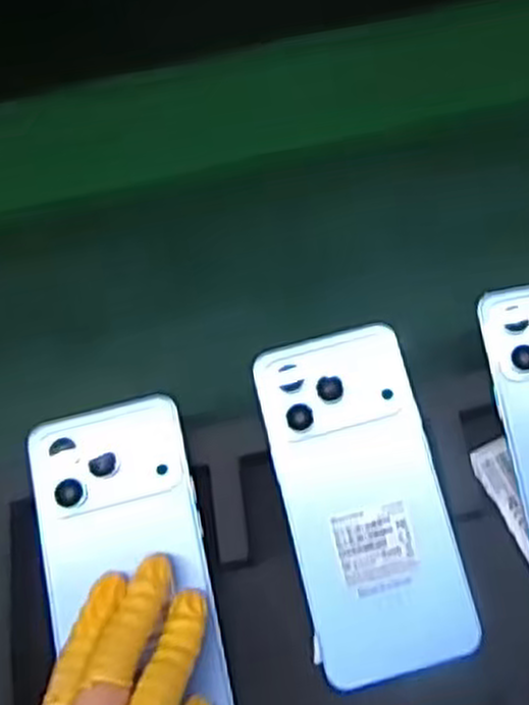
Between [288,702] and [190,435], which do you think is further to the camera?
[190,435]

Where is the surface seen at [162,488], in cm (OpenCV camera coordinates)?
(-4.8, 6.5, 41.5)

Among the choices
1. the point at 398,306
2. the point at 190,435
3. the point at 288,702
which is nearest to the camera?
the point at 288,702

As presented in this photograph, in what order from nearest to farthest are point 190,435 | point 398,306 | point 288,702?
point 288,702, point 190,435, point 398,306

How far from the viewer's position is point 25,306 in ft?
1.672

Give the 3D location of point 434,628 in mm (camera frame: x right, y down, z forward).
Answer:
(82, 129, 389)

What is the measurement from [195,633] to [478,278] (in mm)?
248

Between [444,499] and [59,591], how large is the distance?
190 mm

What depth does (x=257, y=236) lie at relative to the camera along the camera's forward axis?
0.511 metres

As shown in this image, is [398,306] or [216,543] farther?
[398,306]

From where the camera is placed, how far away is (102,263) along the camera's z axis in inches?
20.69

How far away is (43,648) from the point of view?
1.327 feet

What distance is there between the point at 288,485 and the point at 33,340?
190 millimetres

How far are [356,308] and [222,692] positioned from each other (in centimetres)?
21.1

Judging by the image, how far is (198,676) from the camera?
388mm

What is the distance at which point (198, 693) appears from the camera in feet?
1.266

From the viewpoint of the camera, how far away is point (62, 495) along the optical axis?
1.369 feet

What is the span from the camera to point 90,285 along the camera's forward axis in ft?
1.704

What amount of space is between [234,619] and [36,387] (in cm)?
18.0

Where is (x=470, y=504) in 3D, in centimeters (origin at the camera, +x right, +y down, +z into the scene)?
(10.4, 7.5, 40.4)

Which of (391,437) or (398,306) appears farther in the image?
(398,306)

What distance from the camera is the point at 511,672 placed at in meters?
0.373

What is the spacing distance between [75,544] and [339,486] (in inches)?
5.11
